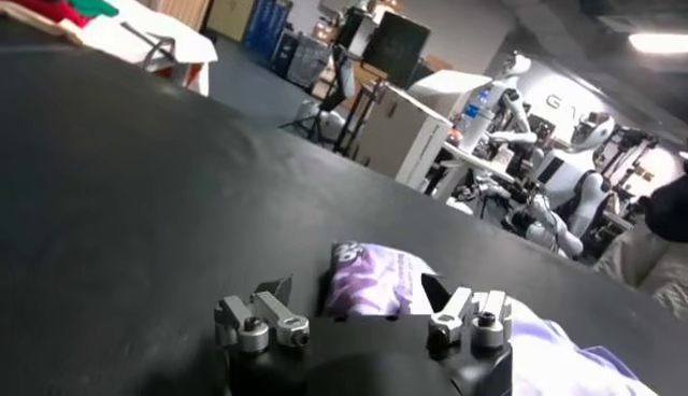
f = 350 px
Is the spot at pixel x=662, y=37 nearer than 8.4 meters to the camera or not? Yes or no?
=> Yes
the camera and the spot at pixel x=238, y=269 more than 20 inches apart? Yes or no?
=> No
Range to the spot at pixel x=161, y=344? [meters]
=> 0.170 meters
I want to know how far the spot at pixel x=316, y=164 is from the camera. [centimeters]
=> 49.8 centimeters
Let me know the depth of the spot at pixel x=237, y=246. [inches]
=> 10.3 inches
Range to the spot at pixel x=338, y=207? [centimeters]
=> 40.6 centimeters
